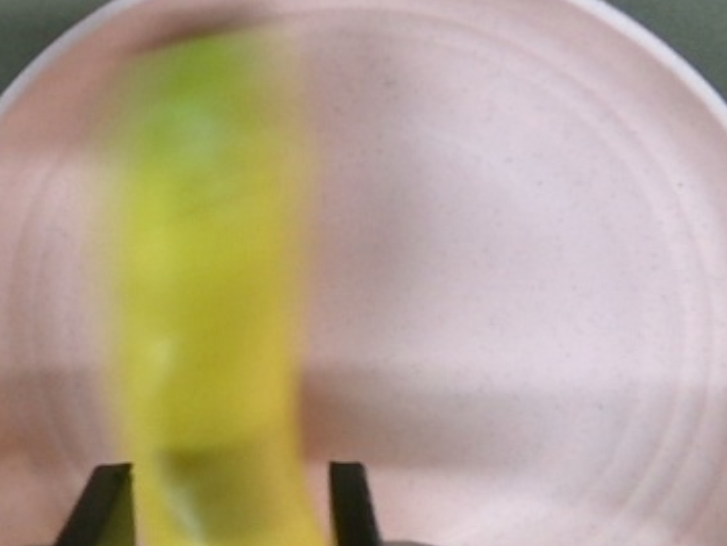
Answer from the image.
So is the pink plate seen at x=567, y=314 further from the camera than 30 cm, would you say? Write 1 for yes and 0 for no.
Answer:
0
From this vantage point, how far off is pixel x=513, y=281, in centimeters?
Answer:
roughly 18.9 cm
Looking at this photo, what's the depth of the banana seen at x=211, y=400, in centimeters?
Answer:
roughly 14.0 cm
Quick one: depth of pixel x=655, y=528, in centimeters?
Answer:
roughly 20.1 cm
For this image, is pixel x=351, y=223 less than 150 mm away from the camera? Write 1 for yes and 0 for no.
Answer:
0
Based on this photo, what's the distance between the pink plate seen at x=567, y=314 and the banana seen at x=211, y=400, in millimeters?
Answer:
roughly 90 mm
